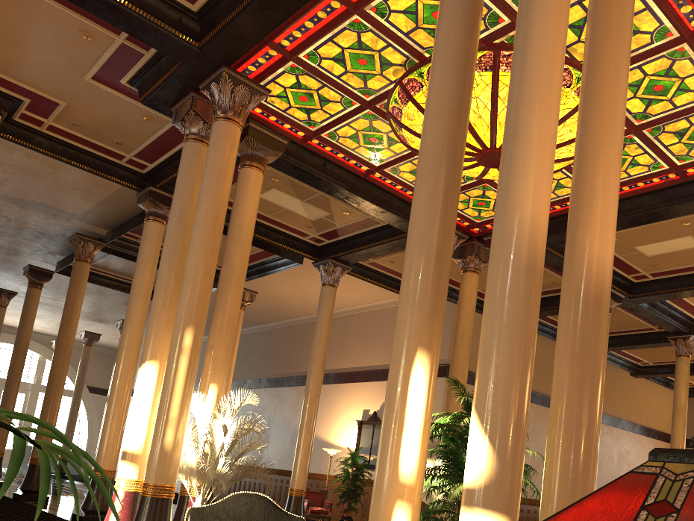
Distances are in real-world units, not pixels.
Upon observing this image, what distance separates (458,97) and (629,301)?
10.8m

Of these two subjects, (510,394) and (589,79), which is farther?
(589,79)

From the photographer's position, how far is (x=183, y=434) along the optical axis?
24.2 ft

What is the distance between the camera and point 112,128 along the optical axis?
11.2 metres

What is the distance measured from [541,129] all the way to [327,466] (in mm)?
15483

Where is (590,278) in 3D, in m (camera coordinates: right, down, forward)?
(1.71, 0.12, 4.48)

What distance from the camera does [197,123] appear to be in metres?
9.18

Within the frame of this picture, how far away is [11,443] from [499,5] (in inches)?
1198

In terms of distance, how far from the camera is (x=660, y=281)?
13449 millimetres

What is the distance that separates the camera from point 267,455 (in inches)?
815

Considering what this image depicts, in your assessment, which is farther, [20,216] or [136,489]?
[20,216]

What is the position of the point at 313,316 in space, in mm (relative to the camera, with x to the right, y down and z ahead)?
(-1078, 1785, 21100)

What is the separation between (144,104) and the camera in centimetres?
966

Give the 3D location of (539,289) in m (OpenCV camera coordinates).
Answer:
(1.19, 0.17, 3.99)

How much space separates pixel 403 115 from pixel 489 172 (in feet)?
4.84

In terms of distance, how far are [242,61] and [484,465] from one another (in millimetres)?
6641

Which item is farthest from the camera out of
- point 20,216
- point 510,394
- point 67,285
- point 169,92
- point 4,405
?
point 67,285

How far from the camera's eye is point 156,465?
7156 mm

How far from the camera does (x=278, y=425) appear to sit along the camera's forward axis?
2074 centimetres

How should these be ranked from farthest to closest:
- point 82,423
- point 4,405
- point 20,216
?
1. point 82,423
2. point 4,405
3. point 20,216

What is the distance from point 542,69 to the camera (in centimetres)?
440

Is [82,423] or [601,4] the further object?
[82,423]

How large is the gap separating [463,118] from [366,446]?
13303mm
